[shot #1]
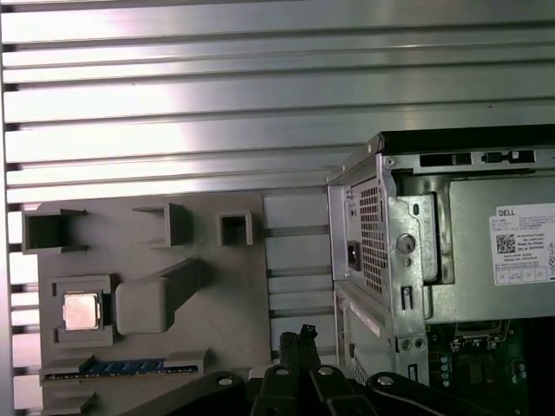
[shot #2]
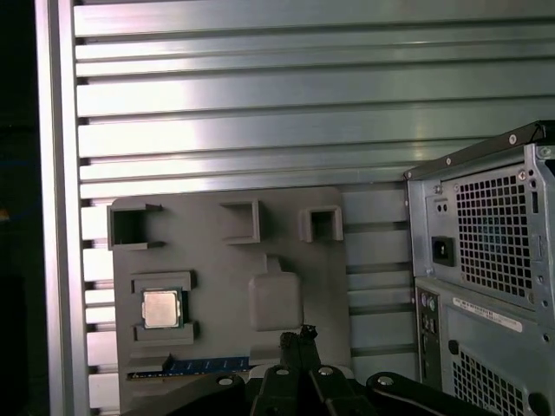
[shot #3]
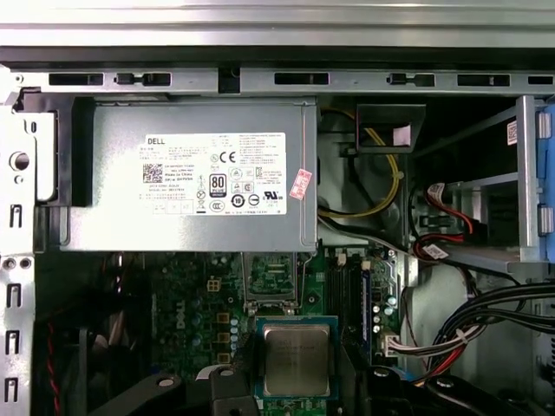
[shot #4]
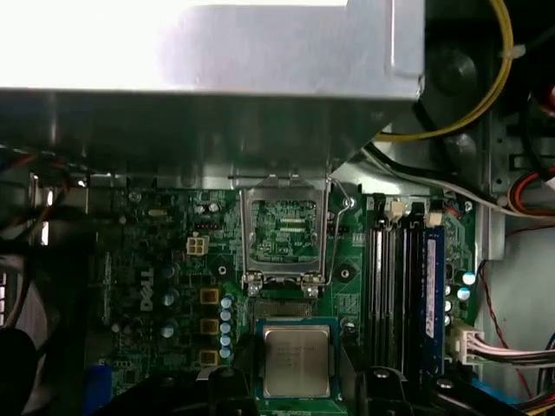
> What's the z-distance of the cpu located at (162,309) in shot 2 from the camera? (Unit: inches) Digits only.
12
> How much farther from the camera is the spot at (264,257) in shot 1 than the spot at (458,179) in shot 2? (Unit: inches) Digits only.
3
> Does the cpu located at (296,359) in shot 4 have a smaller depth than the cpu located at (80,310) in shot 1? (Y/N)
Y
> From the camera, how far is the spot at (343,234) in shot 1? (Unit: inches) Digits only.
13
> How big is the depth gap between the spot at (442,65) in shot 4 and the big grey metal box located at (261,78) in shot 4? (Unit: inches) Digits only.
6
